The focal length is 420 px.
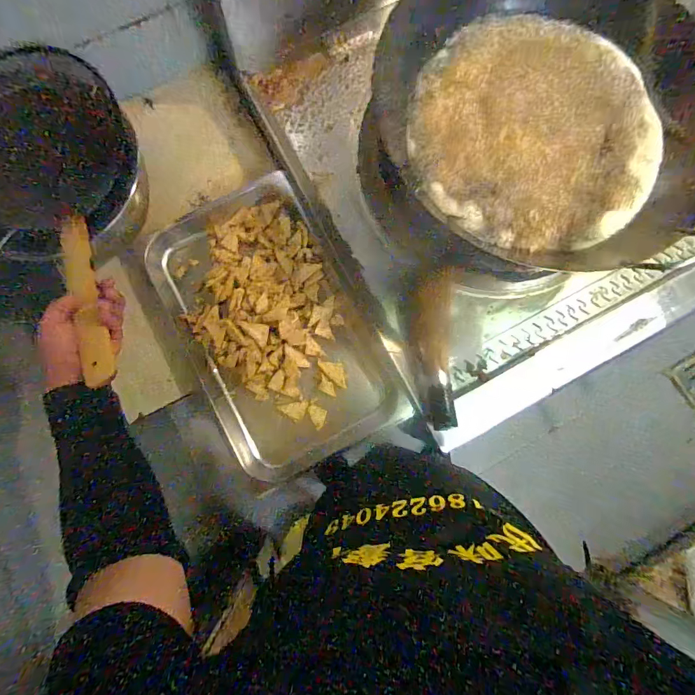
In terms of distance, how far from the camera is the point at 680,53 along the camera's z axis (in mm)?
700

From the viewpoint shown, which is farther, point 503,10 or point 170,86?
point 170,86

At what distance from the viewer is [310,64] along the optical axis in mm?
835

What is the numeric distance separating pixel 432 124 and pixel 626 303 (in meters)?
0.51

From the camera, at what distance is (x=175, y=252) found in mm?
799

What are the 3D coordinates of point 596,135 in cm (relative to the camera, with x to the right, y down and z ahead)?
(42.1, -35.9, 70.2)

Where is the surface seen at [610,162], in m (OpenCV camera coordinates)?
(0.446, -0.313, 0.704)

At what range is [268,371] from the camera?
76.7 centimetres

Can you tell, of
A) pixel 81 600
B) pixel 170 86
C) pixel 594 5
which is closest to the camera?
pixel 81 600

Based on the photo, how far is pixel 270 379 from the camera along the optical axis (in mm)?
769

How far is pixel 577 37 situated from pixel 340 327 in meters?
0.65

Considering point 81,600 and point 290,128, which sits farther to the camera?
point 290,128

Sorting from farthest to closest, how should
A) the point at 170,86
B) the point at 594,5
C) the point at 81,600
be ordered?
the point at 170,86, the point at 594,5, the point at 81,600

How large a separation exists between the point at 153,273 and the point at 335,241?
349 millimetres

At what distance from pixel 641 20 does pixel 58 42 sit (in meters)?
0.96

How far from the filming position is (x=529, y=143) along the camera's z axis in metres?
0.69

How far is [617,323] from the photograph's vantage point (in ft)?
2.58

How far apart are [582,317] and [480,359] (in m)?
0.22

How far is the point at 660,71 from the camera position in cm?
72.1

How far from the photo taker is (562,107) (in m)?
0.70

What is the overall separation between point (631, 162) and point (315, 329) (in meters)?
0.61

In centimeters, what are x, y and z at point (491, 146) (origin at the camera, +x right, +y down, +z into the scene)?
(23.8, -33.3, 69.0)

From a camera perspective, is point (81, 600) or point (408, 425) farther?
point (408, 425)
